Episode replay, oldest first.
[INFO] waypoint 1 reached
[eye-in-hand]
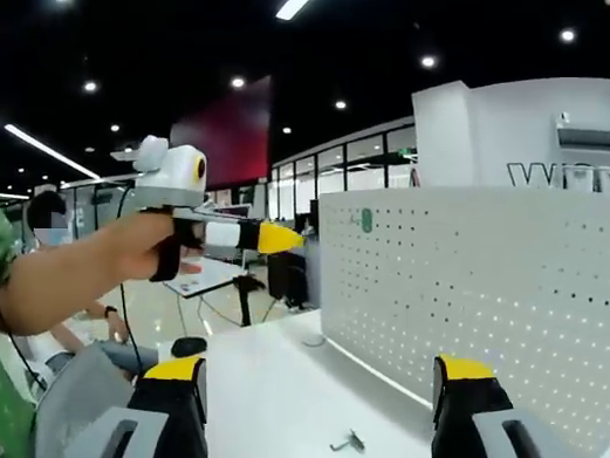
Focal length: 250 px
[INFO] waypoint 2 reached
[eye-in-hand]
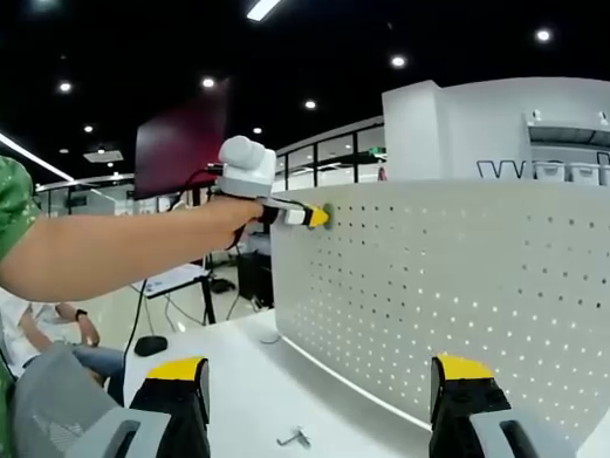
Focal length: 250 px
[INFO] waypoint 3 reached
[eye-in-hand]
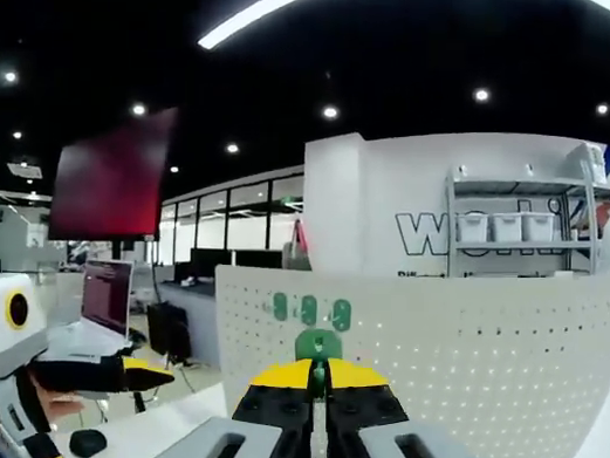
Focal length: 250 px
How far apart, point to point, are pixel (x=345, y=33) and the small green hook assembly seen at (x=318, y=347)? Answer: 2.54 metres
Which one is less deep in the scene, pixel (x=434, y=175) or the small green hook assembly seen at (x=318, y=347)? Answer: The small green hook assembly seen at (x=318, y=347)
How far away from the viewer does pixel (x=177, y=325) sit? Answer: 2.12 metres
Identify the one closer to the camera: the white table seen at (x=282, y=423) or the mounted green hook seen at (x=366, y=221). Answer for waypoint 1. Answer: The white table
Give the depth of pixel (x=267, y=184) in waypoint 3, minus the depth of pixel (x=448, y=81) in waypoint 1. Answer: 2.08 metres
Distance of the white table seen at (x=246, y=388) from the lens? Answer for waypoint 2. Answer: 0.40 metres
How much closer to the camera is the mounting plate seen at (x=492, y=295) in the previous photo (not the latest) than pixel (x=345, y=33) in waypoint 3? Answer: 1.56 metres
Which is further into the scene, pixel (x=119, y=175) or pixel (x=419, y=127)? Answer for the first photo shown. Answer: Pixel (x=119, y=175)
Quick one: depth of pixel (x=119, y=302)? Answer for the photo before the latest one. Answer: 2.70 metres
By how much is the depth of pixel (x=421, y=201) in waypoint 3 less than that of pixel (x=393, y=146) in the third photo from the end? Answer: 1.33 metres
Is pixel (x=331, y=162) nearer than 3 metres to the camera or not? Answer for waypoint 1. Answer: Nope
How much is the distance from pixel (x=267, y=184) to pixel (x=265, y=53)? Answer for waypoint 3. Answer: 2.50 metres
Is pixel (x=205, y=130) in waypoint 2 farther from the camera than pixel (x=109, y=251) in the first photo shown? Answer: Yep
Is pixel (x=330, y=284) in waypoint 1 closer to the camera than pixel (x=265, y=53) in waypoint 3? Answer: Yep
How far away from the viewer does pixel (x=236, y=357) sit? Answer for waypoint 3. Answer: 0.42 metres
